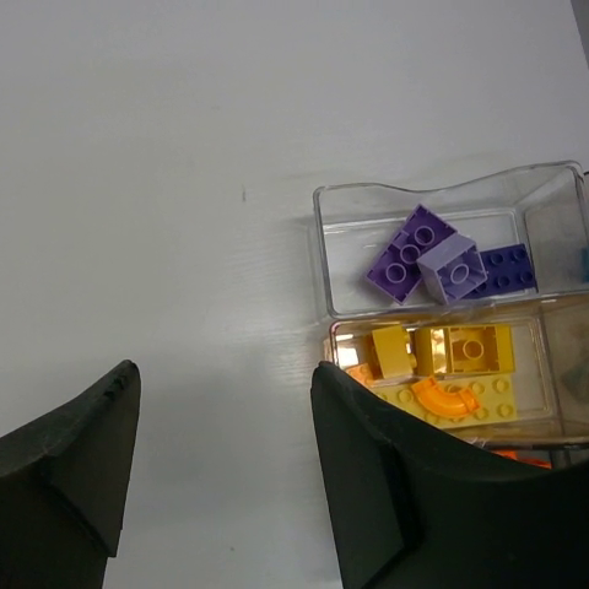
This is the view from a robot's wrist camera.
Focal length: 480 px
Would the purple brick at (453, 270) turn out too wide for fingers spreading to 1 inch? True or false? true
Is the gripper opening of 0.7 inches too narrow to fit around the yellow lego at (450, 349)? True or false? true
Please say which way the yellow lego at (450, 349) must be moved horizontally for it to be centred in this photo. left
